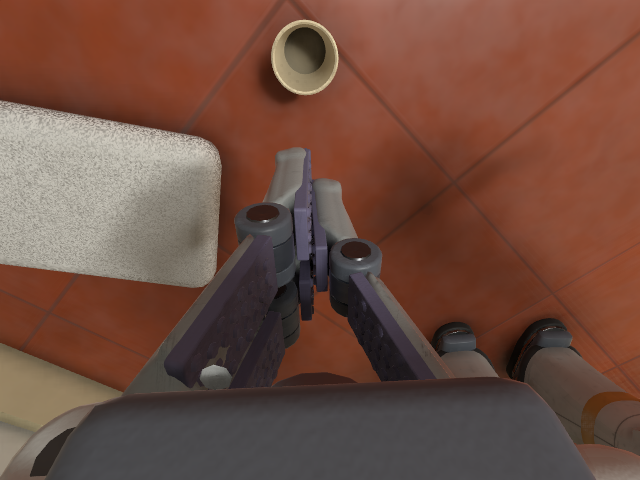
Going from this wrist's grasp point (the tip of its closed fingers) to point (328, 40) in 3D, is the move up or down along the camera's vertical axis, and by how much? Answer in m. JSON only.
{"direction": "up", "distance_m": 0.175}

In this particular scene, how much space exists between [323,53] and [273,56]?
3.39 inches

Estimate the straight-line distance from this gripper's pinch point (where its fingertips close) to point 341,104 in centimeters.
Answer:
31.7

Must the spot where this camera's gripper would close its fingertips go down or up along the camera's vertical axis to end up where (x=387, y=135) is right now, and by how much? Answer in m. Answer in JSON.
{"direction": "up", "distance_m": 0.122}

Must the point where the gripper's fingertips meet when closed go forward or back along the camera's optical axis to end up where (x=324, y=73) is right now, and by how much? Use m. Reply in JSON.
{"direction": "forward", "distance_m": 0.213}

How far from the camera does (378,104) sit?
41.0 cm

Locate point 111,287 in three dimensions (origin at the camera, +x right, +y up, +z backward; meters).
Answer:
(-0.332, -0.076, -0.551)

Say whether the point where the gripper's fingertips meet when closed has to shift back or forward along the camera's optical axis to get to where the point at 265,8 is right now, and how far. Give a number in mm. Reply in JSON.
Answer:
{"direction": "forward", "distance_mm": 222}

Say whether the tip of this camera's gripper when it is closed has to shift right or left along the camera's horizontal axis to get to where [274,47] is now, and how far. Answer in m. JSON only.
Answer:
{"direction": "left", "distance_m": 0.036}

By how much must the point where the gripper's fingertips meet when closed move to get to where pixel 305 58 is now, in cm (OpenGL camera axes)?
(-1.2, 18.7, -24.0)

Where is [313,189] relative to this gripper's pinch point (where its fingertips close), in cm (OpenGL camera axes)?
(0.1, 1.1, 0.0)

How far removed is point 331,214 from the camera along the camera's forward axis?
11.5 centimetres

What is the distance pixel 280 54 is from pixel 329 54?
48mm

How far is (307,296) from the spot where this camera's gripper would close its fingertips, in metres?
0.034

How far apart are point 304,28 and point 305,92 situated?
0.283 feet

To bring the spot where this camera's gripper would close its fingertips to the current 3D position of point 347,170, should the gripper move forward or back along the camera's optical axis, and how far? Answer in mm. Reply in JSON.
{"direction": "forward", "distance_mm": 323}

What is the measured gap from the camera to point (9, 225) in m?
0.415

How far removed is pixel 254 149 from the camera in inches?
17.13

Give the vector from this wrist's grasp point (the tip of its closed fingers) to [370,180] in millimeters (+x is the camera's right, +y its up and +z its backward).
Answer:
(71, 71, -332)

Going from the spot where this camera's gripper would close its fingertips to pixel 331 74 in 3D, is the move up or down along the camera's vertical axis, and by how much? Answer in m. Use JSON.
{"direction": "up", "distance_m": 0.143}
